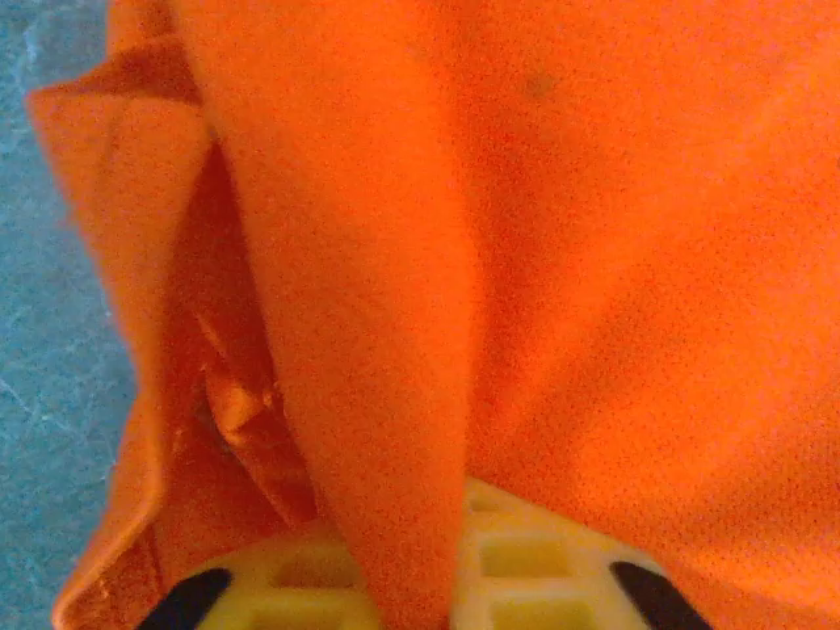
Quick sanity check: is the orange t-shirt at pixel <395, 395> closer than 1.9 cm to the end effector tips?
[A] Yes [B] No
B

